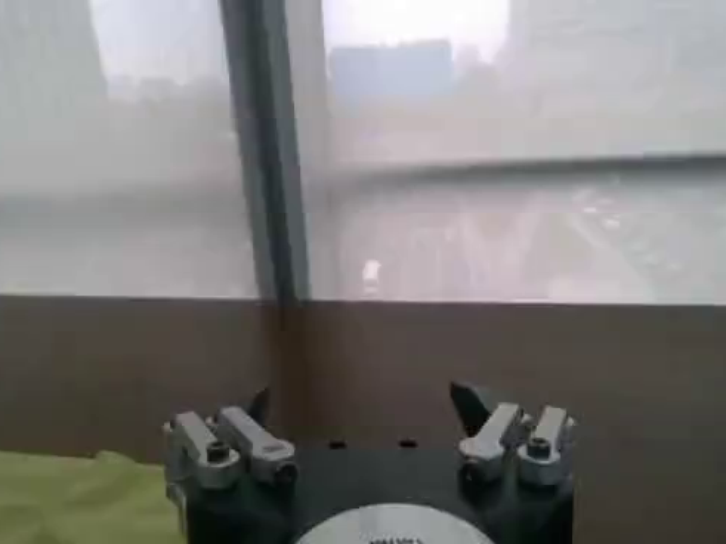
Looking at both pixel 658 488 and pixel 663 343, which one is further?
pixel 663 343

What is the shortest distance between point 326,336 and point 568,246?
0.436m

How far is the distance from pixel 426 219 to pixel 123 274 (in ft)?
1.862

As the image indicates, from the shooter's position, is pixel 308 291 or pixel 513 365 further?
pixel 308 291

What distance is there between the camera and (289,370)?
1.645 ft

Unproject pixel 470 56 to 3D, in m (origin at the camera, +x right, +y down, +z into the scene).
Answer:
(0.156, -0.313, 0.712)

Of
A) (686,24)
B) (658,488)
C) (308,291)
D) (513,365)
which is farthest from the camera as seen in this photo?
(308,291)

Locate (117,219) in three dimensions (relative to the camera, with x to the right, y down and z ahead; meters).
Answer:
(-0.445, -0.095, 0.850)

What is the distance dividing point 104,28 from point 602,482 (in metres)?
0.890

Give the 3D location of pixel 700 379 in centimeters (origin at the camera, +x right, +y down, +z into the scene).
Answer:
(30.6, 9.8, 44.9)

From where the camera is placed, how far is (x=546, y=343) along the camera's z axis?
0.527 metres

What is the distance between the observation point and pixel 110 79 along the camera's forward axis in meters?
0.773

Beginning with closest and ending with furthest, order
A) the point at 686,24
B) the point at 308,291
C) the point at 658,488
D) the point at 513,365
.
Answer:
1. the point at 658,488
2. the point at 513,365
3. the point at 686,24
4. the point at 308,291

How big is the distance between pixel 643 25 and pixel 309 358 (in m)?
0.633

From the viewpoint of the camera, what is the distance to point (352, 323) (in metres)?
0.600

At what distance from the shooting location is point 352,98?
0.751 meters

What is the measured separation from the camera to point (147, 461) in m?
0.379

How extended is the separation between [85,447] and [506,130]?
2.210ft

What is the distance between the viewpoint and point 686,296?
0.773 meters

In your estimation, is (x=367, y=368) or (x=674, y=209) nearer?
(x=367, y=368)

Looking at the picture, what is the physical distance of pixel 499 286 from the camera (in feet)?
2.658

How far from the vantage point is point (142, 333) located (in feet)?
1.992

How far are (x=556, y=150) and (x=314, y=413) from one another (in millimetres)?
547
